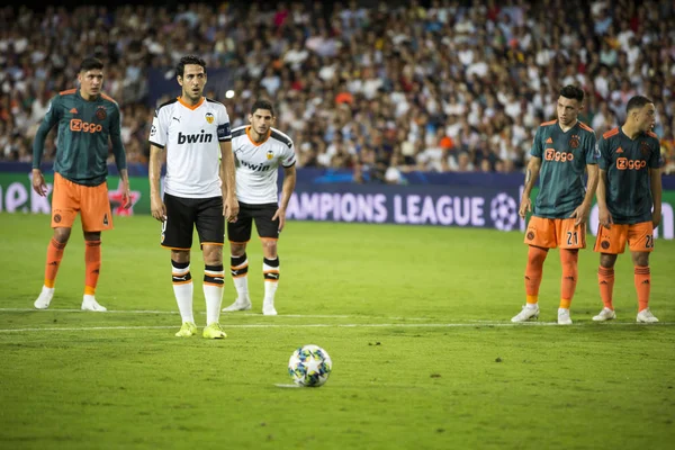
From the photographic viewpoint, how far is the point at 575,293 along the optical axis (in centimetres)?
2772

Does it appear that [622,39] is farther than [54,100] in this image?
Yes

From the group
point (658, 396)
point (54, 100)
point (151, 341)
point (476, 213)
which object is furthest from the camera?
point (476, 213)

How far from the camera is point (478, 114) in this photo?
171 ft

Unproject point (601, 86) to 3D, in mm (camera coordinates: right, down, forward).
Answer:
(5971, -3145, 50187)

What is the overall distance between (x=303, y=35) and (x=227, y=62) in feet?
7.56

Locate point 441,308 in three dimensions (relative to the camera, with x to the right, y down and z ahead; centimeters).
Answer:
(115, 92, 2444)

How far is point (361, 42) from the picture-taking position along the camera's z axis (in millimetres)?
59562

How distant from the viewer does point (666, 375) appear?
16.2 meters

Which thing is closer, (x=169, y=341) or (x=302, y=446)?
(x=302, y=446)

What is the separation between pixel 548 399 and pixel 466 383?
49.0 inches

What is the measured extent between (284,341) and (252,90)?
41.6 meters

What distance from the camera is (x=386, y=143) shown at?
174 feet

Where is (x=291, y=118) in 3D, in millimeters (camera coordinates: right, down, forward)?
(-1192, -2781, 58000)

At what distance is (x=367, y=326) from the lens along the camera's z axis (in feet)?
69.6

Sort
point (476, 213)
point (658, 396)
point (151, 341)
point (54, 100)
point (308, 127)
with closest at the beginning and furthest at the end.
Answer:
point (658, 396), point (151, 341), point (54, 100), point (476, 213), point (308, 127)

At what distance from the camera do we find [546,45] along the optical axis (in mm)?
52937

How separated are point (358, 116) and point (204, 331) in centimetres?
3625

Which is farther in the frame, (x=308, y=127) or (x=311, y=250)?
(x=308, y=127)

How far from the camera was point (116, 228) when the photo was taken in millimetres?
47000

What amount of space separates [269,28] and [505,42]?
11188 millimetres

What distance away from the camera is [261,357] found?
1737cm

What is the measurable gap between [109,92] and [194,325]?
45.7m
